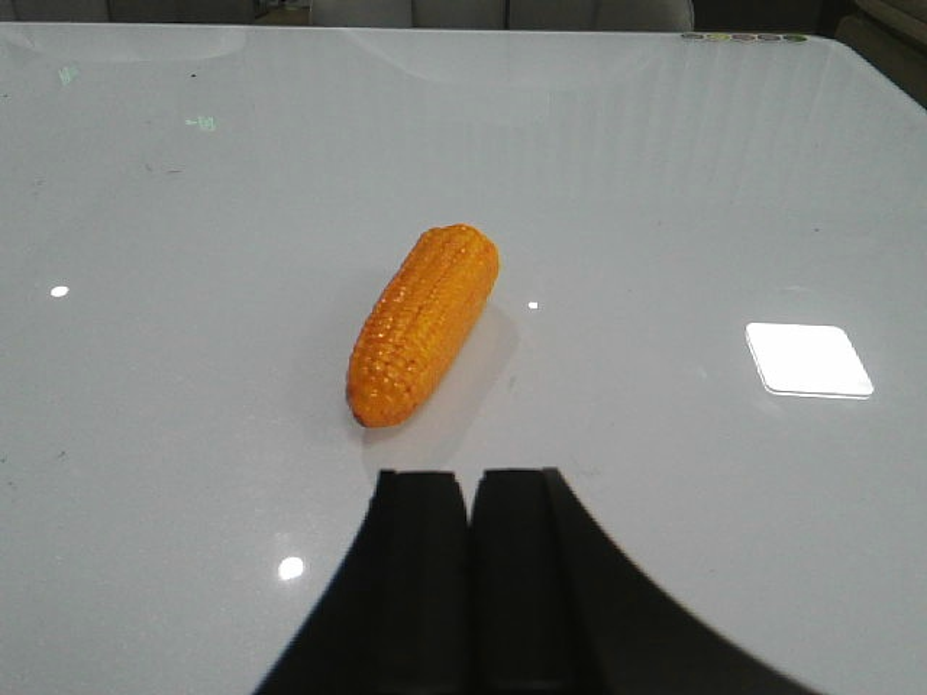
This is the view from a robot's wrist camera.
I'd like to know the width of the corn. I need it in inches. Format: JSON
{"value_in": 1.8}

